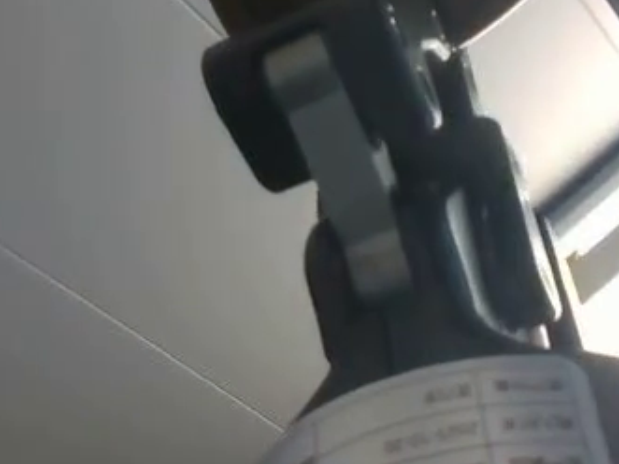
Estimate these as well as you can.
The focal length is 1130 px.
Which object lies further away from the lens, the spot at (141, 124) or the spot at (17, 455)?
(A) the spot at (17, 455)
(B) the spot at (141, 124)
A

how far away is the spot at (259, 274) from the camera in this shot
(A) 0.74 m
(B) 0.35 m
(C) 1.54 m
C

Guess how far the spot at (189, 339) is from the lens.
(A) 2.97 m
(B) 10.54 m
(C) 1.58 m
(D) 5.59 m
C

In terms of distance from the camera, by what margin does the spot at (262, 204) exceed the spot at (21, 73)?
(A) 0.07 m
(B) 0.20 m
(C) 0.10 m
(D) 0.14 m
B

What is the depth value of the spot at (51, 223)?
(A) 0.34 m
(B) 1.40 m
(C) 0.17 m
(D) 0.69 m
B

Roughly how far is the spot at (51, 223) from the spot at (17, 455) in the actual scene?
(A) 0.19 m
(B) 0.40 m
B

